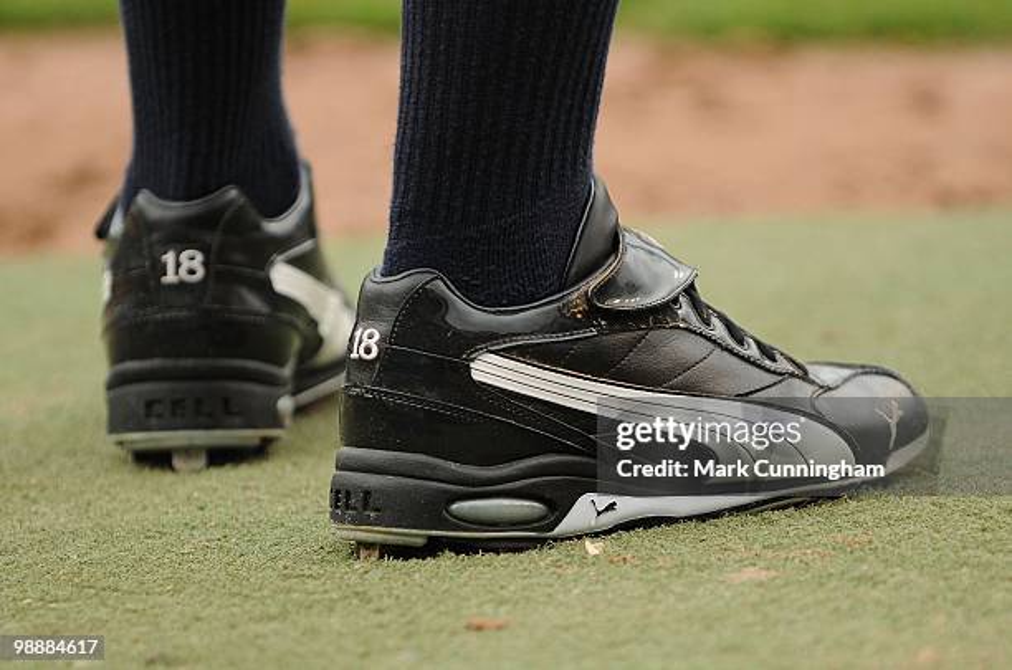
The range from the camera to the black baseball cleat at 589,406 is 44 in.
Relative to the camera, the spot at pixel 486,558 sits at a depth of 43 in.
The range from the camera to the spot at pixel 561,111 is 43 in.
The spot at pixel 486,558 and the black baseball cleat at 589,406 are 4 in apart.
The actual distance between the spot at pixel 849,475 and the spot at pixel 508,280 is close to 8 in.
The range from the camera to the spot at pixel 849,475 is 45 in.
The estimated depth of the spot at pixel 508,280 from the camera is 43 in.
